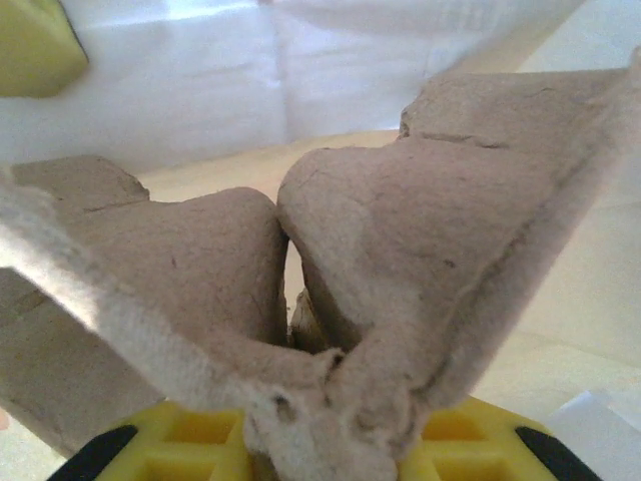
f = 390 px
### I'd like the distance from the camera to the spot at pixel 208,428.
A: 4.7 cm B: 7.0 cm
B

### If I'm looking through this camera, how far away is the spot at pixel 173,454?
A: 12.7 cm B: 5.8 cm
B

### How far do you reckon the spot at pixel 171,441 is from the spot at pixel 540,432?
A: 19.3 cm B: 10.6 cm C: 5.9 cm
C

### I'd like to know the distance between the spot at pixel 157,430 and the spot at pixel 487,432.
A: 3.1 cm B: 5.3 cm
B

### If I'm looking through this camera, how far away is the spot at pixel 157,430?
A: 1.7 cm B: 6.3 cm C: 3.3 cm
B

